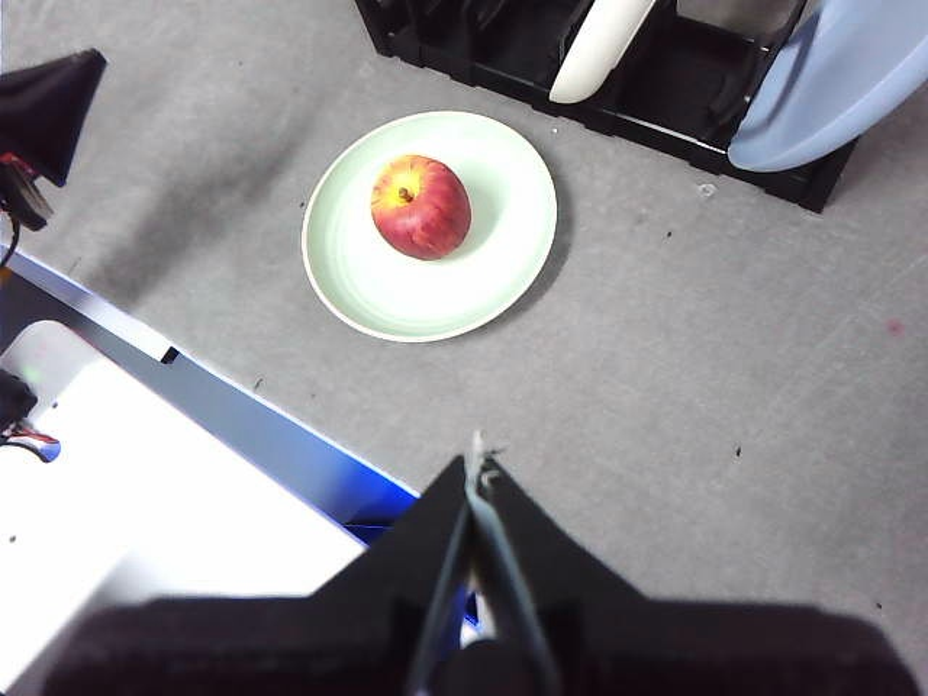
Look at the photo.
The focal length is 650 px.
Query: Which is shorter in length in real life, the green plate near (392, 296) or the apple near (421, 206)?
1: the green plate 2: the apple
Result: 2
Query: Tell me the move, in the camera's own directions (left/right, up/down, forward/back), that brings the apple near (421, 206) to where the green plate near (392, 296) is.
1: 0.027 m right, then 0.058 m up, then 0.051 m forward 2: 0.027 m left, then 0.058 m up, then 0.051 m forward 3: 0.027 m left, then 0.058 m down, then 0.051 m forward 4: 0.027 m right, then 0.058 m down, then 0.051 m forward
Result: 3
